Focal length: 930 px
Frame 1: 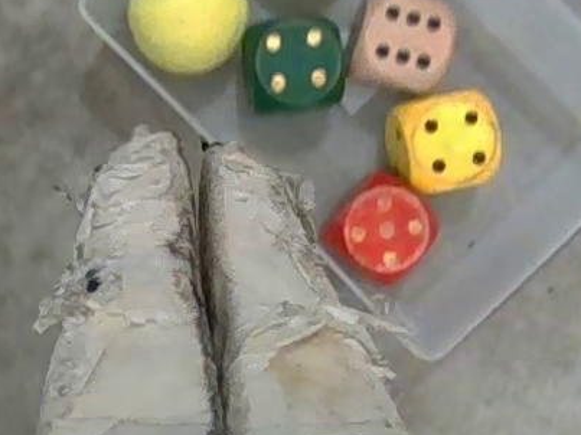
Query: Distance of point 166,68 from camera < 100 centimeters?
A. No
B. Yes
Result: B. Yes
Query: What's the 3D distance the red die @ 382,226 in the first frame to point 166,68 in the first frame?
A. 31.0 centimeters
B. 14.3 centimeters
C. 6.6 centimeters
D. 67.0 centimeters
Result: B. 14.3 centimeters
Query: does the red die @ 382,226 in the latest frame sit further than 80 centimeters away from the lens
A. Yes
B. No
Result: B. No
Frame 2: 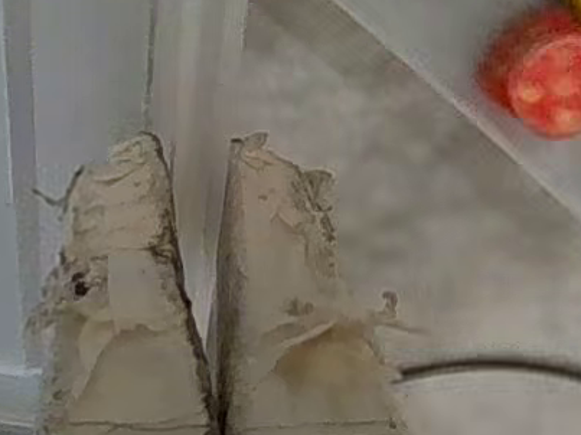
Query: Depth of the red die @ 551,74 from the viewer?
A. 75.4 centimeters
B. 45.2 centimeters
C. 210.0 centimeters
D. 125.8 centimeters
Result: B. 45.2 centimeters
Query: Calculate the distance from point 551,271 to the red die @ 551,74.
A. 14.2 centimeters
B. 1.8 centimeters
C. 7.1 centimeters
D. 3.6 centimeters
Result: A. 14.2 centimeters
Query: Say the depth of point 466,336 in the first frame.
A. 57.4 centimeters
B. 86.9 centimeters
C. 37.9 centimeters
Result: A. 57.4 centimeters
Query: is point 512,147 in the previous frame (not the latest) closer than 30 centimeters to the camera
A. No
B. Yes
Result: A. No
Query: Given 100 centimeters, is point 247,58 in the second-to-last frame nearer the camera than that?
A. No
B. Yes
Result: B. Yes
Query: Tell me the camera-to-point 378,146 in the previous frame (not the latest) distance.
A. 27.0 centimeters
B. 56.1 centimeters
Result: B. 56.1 centimeters
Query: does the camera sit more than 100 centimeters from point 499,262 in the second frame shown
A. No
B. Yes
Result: A. No
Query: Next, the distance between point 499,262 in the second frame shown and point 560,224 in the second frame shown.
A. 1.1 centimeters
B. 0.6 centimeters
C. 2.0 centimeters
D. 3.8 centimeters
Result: D. 3.8 centimeters
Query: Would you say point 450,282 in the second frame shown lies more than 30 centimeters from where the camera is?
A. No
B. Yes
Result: B. Yes
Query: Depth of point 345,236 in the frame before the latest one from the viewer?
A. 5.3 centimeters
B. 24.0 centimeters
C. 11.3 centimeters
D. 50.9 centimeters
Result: D. 50.9 centimeters
